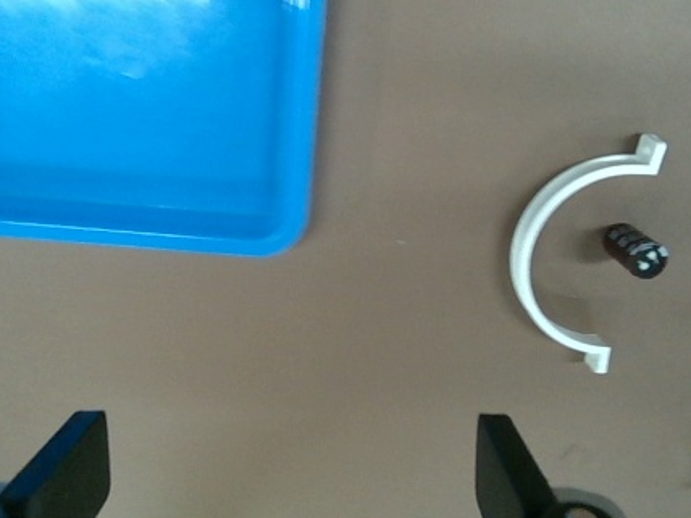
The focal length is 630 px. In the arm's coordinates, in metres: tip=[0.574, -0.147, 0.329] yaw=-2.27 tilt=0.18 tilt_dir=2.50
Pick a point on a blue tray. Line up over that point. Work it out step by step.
Blue tray: at (79, 39)
Going straight down, the gripper lands at: (311, 183)
Gap right in the image ≈ -0.166 m
Gap up in the image ≈ 0.106 m
Image right, in the arm's axes = (cos(yaw), sin(yaw)) = (cos(-2.27), sin(-2.27)) = (-0.644, -0.765)
Image up, in the arm's axes = (-sin(yaw), cos(yaw)) = (0.765, -0.644)
Move = gap right × image right + gap up × image up = -0.166 × (-0.644, -0.765) + 0.106 × (0.765, -0.644) = (0.188, 0.059) m
Goal = tip + move = (0.574, -0.147) + (0.188, 0.059) = (0.762, -0.088) m
Length of the move = √(0.188² + 0.059²) = 0.197 m
Lined up already (within 0.02 m)? 0.197 ≥ 0.02, so no
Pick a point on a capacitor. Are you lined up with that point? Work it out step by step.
Capacitor: at (636, 252)
Going straight down, the gripper lands at: (311, 183)
Gap right in the image ≈ 0.238 m
Gap up in the image ≈ -0.052 m
Image right, in the arm's axes = (cos(yaw), sin(yaw)) = (cos(-2.27), sin(-2.27)) = (-0.644, -0.765)
Image up, in the arm's axes = (-sin(yaw), cos(yaw)) = (0.765, -0.644)
Move = gap right × image right + gap up × image up = 0.238 × (-0.644, -0.765) + (-0.052) × (0.765, -0.644) = (-0.193, -0.149) m
Goal = tip + move = (0.574, -0.147) + (-0.193, -0.149) = (0.381, -0.296) m
Length of the move = √((-0.193)² + (-0.149)²) = 0.244 m
Lined up (within 0.02 m)? 0.244 ≥ 0.02, so no
